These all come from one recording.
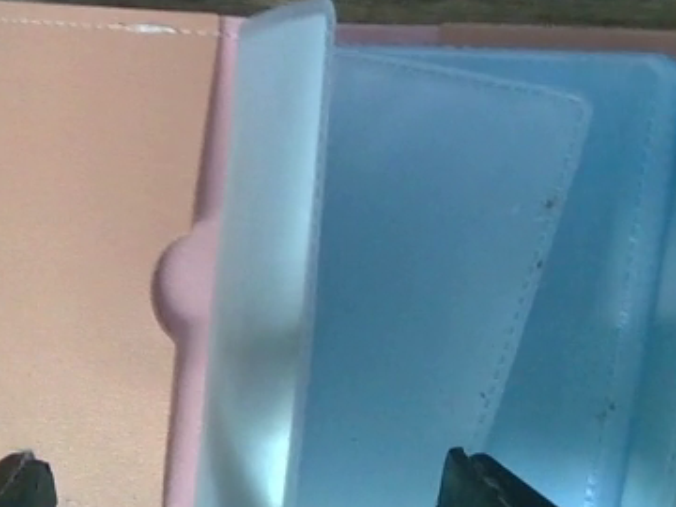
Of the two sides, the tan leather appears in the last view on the left.
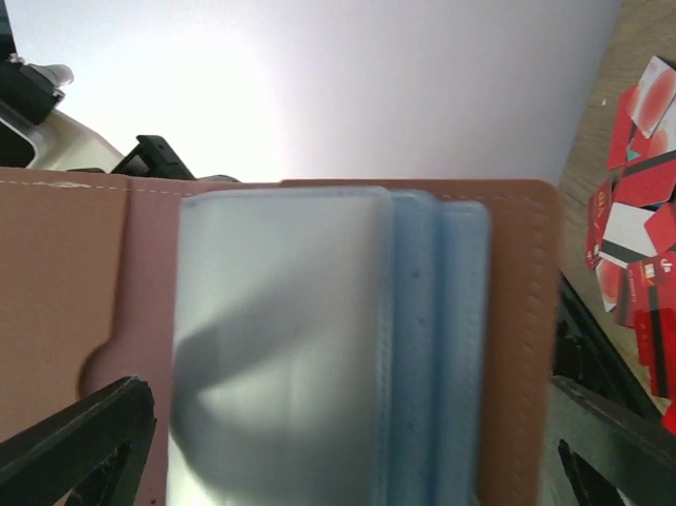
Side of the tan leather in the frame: right.
